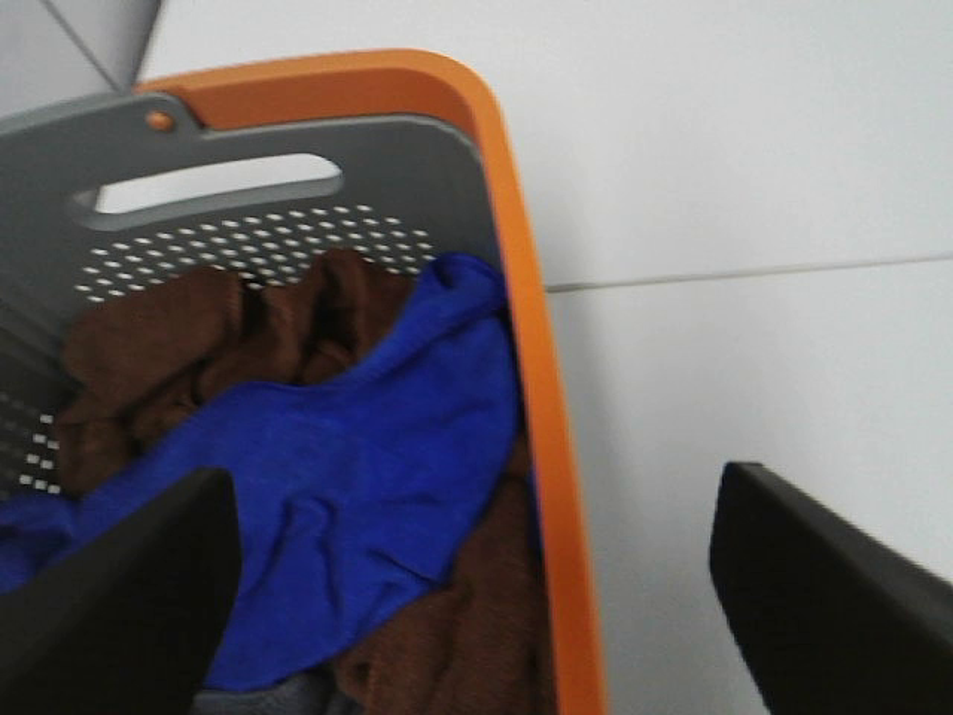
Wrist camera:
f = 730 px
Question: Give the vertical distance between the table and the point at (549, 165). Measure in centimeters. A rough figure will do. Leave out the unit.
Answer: 0

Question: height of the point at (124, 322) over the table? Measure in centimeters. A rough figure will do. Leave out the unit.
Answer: 9

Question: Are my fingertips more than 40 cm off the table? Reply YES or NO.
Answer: NO.

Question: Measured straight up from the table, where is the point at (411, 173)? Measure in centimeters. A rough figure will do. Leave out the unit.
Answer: 14

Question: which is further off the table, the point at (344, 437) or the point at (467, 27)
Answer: point at (344, 437)

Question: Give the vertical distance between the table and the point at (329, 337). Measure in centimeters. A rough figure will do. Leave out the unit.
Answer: 7

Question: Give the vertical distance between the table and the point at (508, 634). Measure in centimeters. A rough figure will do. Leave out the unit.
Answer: 9

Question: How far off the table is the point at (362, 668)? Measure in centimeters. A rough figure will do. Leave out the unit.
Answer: 5

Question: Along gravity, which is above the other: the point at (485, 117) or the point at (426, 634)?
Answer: point at (485, 117)

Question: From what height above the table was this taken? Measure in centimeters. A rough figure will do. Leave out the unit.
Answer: 37

